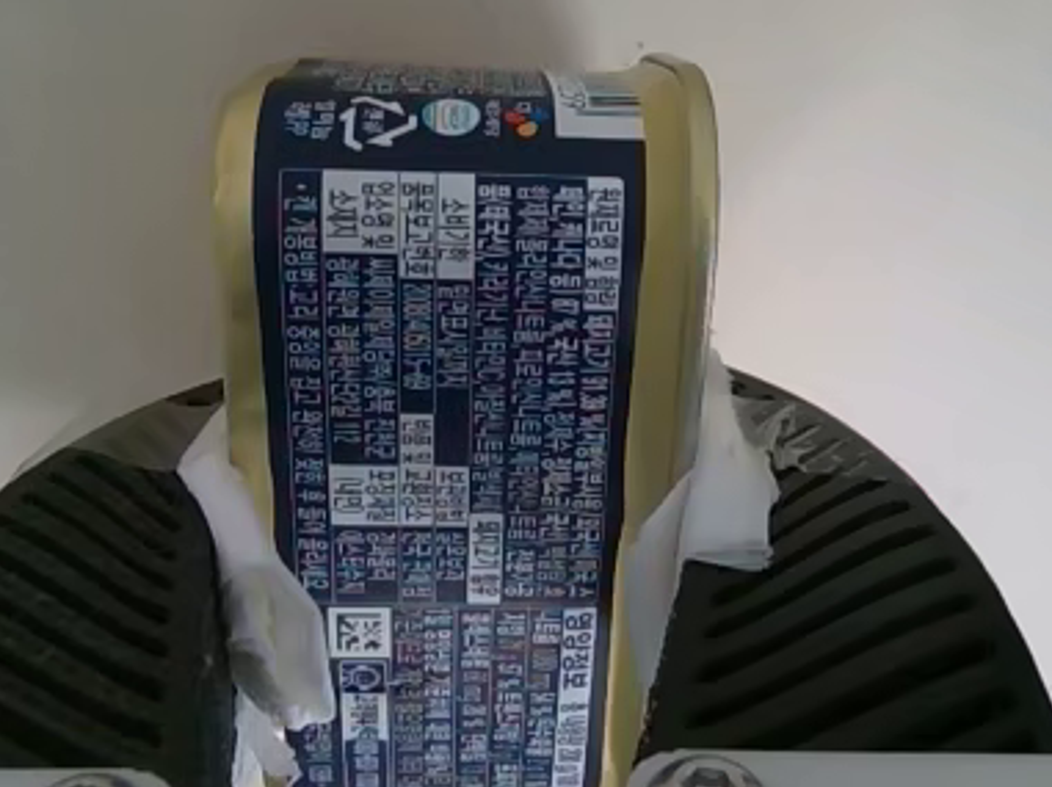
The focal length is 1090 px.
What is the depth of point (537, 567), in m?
0.112
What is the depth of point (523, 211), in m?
0.104
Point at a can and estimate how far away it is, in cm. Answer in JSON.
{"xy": [465, 249], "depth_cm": 10.5}
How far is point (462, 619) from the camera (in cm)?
11.4
